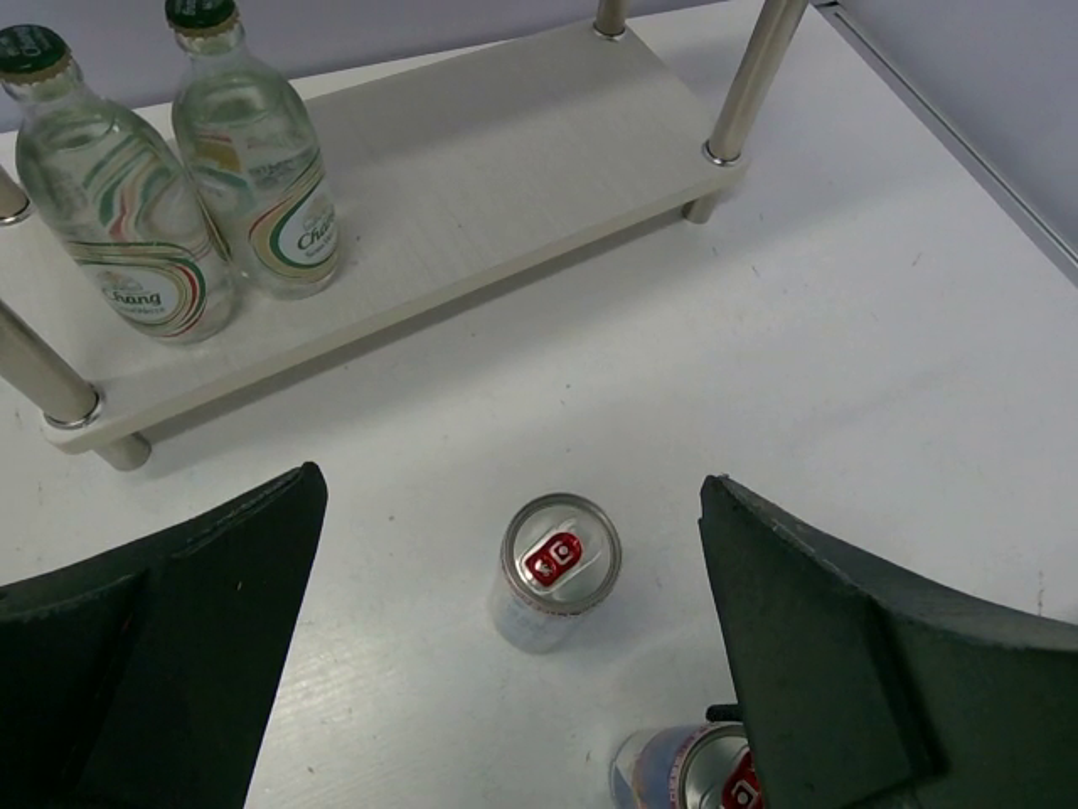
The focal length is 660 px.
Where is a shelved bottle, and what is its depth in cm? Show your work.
Position in the image: (106, 184)
Edge pixels: (49, 227), (163, 140)
Size in the image = √((163 − 49)² + (227 − 140)²) = 143 px
Actual size ≈ 6.2 cm
Distance from the camera = focal length × actual size ÷ size in the image = 660 × 6.2 ÷ 143 = 28.6 cm
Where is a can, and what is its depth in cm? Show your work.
Position in the image: (560, 565)
Edge pixels: (507, 528), (589, 610)
Size in the image = √((589 − 507)² + (610 − 528)²) = 116 px
Actual size ≈ 4.8 cm
Distance from the camera = focal length × actual size ÷ size in the image = 660 × 4.8 ÷ 116 = 27.3 cm
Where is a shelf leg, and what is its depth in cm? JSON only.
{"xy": [735, 122], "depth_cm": 46.3}
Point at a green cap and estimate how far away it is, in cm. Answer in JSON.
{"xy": [31, 49], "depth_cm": 24.5}
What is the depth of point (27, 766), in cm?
6.7
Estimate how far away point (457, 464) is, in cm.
43.1
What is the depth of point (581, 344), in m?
0.48
